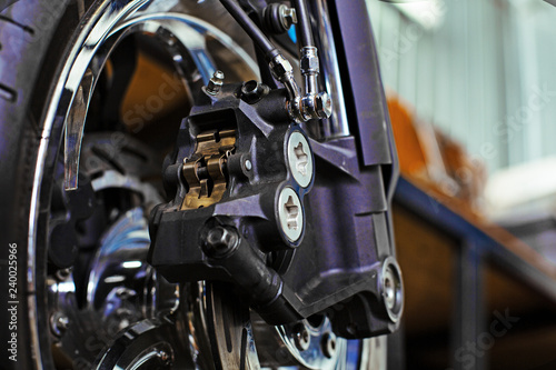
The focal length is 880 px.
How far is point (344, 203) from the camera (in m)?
0.68
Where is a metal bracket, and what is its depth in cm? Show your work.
Location: (208, 168)
Opposite edges: (195, 208), (221, 130)
Apparent size = √((221 - 195)² + (208 - 130)²) = 82 px
Real size ≈ 5.5 cm
Depth = focal length × real size / apparent size = 880 × 5.5 / 82 = 59.0 cm
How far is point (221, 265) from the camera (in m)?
0.55
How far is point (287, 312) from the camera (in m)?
0.60
